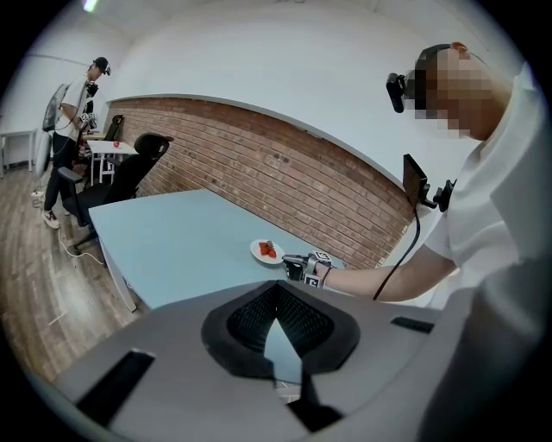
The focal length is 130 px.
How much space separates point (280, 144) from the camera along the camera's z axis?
2.631ft

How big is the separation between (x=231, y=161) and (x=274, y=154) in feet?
1.07

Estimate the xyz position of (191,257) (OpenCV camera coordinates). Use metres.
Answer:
(-0.282, 0.132, 0.385)

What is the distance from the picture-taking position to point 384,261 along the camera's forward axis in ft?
2.81

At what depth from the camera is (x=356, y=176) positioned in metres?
0.76

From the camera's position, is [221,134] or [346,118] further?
[221,134]

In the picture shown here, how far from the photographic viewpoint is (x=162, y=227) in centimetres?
42.0

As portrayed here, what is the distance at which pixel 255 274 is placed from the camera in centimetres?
45.6

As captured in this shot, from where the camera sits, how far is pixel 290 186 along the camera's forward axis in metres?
0.86

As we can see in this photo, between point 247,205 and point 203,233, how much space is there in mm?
472

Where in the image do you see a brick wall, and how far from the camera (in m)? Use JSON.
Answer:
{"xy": [285, 182], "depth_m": 0.862}

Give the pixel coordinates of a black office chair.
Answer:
(139, 165)

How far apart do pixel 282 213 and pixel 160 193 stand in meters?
1.29

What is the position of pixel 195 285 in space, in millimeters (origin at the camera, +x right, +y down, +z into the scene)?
(-228, 189, 311)

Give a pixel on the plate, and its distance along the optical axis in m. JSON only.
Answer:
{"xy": [257, 255], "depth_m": 0.542}

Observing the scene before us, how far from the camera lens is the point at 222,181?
0.94 m

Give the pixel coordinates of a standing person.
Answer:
(73,130)

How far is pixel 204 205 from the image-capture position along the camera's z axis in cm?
73.9

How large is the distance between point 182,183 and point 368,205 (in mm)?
1525

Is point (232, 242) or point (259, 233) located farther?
point (259, 233)

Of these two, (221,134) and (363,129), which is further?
(221,134)
